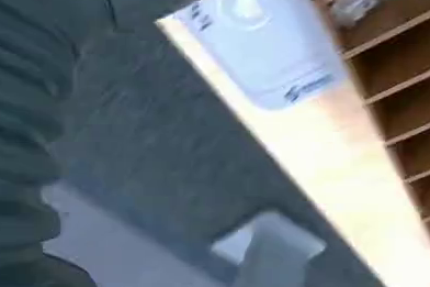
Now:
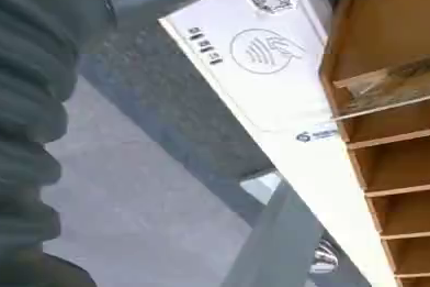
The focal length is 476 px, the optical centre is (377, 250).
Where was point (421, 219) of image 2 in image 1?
[420, 116]
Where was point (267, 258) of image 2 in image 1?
out of view
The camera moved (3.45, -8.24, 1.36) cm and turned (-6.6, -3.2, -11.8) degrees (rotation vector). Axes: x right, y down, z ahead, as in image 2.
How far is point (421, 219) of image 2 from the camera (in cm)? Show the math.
In image 1: (420, 116)
Lens distortion: small
Without the rotation = (420, 116) rotated by (6.6, 3.2, 11.8) degrees = (483, 69)
Shift in y = 69 - 219 = -150 px
Pixels from centre = 69 - 250 = -181 px
Depth = (focal length * move down - pixels from centre * move ahead) / shift = (476 * (-8.24) - (-181) * 1.36) / (-150) = (-3922.24 - (-246.16)) / (-150) = -3676.08 / (-150) = 24.5 cm
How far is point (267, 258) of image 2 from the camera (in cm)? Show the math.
In image 1: out of view, so can't triangulate
Estimated depth: about 143.1 cm
